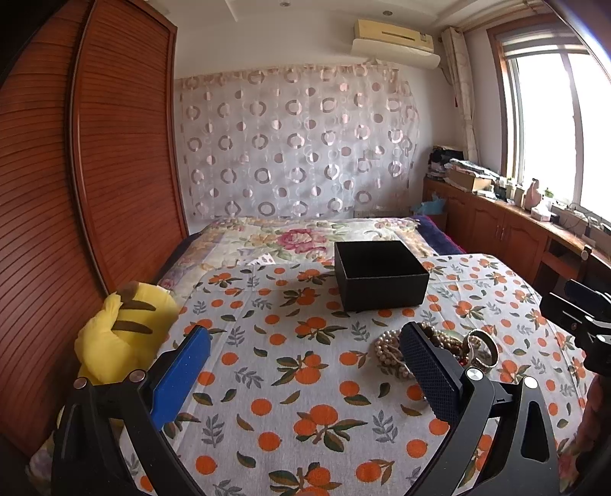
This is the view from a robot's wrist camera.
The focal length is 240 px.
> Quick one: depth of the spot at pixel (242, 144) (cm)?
Roughly 191.8 cm
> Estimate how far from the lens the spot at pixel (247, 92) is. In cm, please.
Roughly 169.4 cm
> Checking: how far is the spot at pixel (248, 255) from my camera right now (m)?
Roughly 1.110 m
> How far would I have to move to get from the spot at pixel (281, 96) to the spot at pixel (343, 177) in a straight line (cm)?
Roughly 97.1 cm
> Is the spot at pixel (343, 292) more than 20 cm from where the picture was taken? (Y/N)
Y
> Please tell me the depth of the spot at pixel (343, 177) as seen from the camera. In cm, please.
Roughly 211.1 cm
